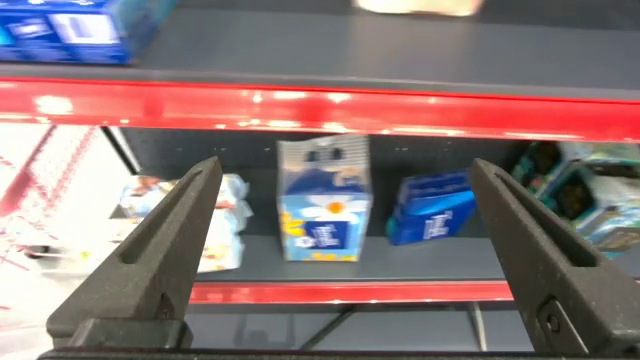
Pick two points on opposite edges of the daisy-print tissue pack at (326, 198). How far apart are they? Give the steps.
Actual span ≈ 13.5 cm
Endpoints: (279, 198), (371, 198)
Span in pixels = 371 − 279 = 92 px
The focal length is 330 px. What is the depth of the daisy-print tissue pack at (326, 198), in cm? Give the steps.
Depth = focal length × actual span ÷ span in pixels = 330 × 13.5 ÷ 92 = 48.4 cm
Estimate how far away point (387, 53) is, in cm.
33.2
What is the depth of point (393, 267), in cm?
63.2
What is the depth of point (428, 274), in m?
0.627
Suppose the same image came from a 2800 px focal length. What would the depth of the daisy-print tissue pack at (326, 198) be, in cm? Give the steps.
Depth = focal length × actual span ÷ span in pixels = 2800 × 13.5 ÷ 92 = 410.9 cm
